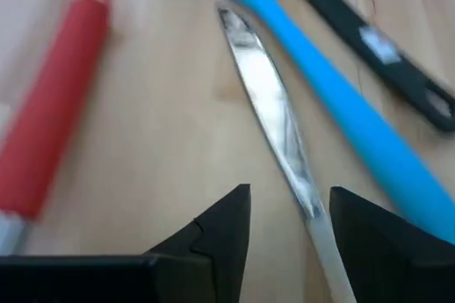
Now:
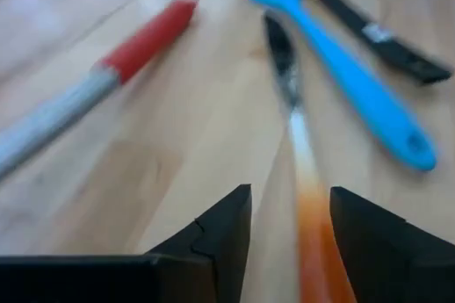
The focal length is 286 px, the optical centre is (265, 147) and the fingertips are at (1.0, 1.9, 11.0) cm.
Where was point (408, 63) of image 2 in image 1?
[427, 99]
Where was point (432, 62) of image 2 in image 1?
out of view
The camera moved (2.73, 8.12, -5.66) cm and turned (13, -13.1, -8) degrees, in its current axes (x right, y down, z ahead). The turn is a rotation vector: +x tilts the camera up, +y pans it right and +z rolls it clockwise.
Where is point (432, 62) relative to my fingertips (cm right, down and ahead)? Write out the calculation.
Same point in image 1: out of view, so can't triangulate
Depth by eye ≈ 18.2 cm
Right of the camera ≈ 10.8 cm
Down from the camera ≈ -5.5 cm
From the fingertips = (right, down, depth) − fingertips = (10.8, -5.5, 18.2) − (1.0, 1.9, 11.0) = (9.8, -7.4, 7.2) cm
Between the fingers? no
